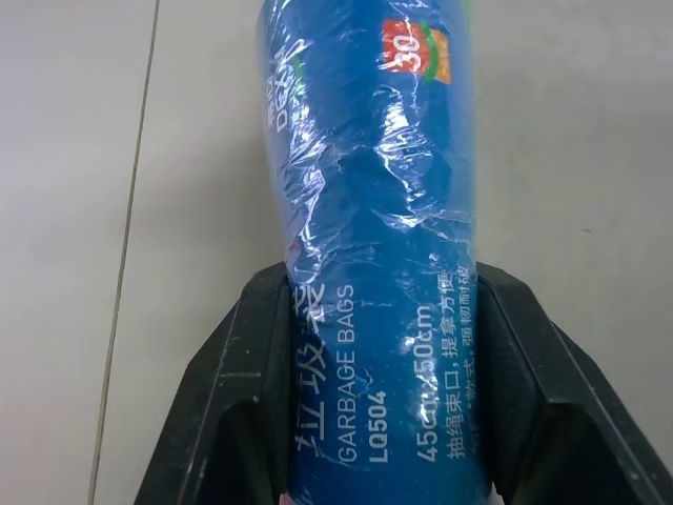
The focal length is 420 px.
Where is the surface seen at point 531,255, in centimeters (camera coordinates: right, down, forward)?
(5.2, 0.0, 11.1)

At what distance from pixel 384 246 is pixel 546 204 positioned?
7.0 centimetres

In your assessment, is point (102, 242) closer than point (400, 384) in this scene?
No

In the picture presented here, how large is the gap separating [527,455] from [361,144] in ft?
0.183

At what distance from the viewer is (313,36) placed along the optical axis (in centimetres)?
7.8

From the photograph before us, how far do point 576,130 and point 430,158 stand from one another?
0.074 m

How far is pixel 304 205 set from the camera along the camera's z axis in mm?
77

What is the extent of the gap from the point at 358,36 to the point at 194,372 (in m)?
0.064

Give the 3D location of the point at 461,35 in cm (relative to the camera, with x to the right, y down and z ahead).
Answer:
(2.5, -4.4, 8.2)

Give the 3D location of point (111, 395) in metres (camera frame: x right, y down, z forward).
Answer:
(-0.072, 0.045, 0.132)

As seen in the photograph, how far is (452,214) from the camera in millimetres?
73

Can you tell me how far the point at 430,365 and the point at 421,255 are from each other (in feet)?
0.059

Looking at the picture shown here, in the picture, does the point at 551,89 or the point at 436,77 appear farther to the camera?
the point at 551,89

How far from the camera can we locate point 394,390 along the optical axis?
0.065 metres

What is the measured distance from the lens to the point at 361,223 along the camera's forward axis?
0.071 meters

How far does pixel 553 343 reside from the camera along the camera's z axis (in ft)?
0.208

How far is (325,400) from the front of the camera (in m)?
0.068

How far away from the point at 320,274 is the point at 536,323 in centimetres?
3.7

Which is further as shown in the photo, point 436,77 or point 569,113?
point 569,113

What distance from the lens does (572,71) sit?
0.125m

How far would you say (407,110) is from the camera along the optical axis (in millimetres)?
74
